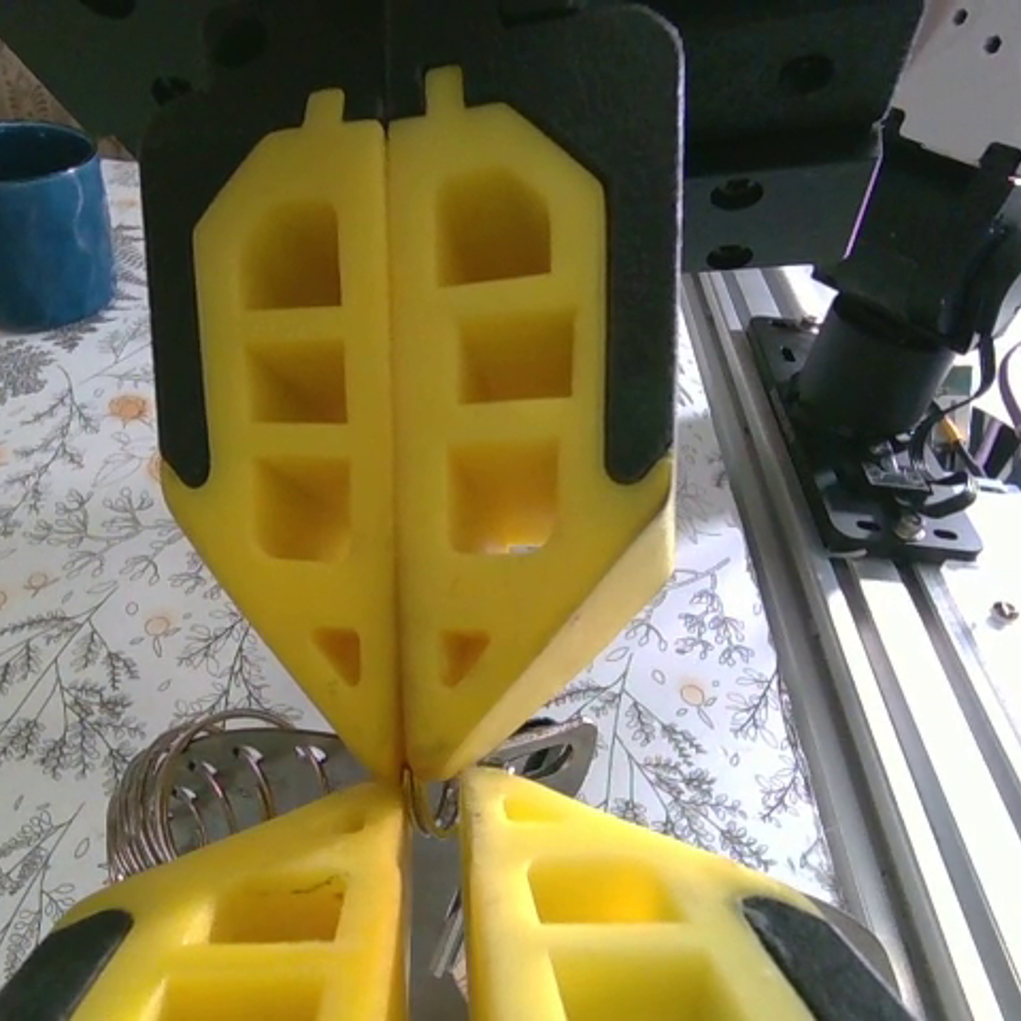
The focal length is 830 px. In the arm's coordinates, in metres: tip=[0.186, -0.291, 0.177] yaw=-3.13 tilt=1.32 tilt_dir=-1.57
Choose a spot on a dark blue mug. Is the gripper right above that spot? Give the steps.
Dark blue mug: pixel (13, 190)
Going straight down, the gripper lands at: (435, 815)
Error right in the picture ≈ -0.194 m
Error up in the picture ≈ 0.351 m
Picture right, in the arm's axes = (cos(yaw), sin(yaw)) = (cos(-3.13), sin(-3.13)) = (-1.000, -0.012)
Picture up, in the arm's axes = (-sin(yaw), cos(yaw)) = (0.012, -1.000)
Move = error right × picture right + error up × picture up = -0.194 × (-1.000, -0.012) + 0.351 × (0.012, -1.000) = (0.198, -0.349) m
Goal = tip + move = (0.186, -0.291) + (0.198, -0.349) = (0.384, -0.640) m
Length of the move = √(0.198² + (-0.349)²) = 0.401 m
Lined up (within 0.02 m)? 0.401 ≥ 0.02, so no
